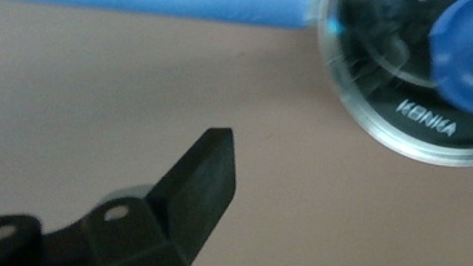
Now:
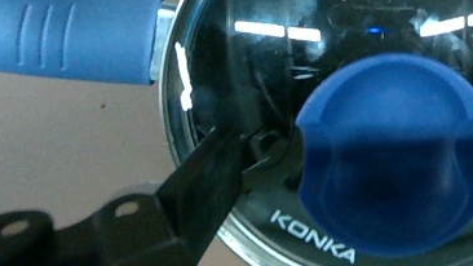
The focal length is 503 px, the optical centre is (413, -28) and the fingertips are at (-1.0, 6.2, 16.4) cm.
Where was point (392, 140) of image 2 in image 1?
out of view
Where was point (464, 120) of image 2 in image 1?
out of view
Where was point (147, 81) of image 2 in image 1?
[303, 26]
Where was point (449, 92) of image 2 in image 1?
out of view
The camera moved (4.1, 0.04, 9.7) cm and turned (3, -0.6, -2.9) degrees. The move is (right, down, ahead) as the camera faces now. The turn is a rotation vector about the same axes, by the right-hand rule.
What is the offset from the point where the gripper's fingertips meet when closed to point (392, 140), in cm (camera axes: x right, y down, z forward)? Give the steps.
Match in image 1: out of view, so can't triangulate
Estimated depth ≈ 14.7 cm
Right of the camera = (x - centre x) × depth / focal length = (392 - 413) × 14.7 / 503 = -0.6 cm
Down from the camera = (y - centre y) × depth / focal length = (140 - (-28)) × 14.7 / 503 = 4.9 cm
Offset = (right, down, depth) - fingertips = (-0.6, 4.9, 14.7) - (-1.0, 6.2, 16.4) = (0.4, -1.3, -1.7) cm
Is that point where the fingertips would close? maybe
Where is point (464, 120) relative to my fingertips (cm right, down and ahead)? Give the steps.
Match in image 1: out of view, so can't triangulate
Estimated depth ≈ 14.6 cm
Right of the camera = (x - centre x) × depth / focal length = (464 - 413) × 14.6 / 503 = 1.5 cm
Down from the camera = (y - centre y) × depth / focal length = (120 - (-28)) × 14.6 / 503 = 4.3 cm
Offset = (right, down, depth) - fingertips = (1.5, 4.3, 14.6) - (-1.0, 6.2, 16.4) = (2.5, -1.9, -1.8) cm
Is that point where the fingertips would close? no
